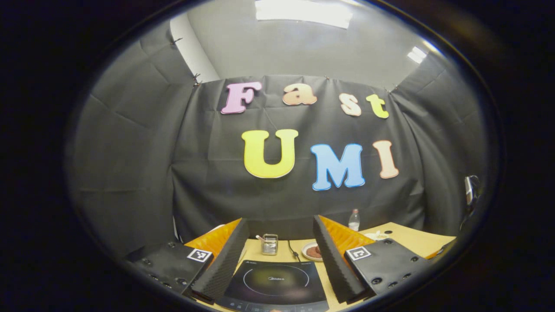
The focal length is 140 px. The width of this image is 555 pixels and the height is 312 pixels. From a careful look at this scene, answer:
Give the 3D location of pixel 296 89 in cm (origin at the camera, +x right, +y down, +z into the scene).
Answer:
(16.2, -63.6, 99.7)

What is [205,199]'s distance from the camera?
764mm

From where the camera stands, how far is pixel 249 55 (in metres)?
1.684

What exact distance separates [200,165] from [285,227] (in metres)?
0.711

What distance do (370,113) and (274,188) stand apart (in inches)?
41.81

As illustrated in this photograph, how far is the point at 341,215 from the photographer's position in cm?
75.0

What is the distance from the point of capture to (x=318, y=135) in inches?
35.33

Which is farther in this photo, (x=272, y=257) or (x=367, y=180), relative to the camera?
(x=367, y=180)

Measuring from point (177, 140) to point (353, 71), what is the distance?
272.5 centimetres

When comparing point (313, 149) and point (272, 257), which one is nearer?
point (272, 257)

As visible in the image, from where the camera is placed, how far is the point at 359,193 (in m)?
0.778

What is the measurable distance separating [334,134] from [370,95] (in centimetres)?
73.3

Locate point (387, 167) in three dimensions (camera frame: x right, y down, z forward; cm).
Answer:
(84.4, 7.9, 80.3)

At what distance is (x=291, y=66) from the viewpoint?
1907mm

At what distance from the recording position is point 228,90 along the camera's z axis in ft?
3.298

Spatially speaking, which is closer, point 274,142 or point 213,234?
point 213,234

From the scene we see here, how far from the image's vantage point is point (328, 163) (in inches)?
33.16

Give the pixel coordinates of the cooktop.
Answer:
[275, 284]
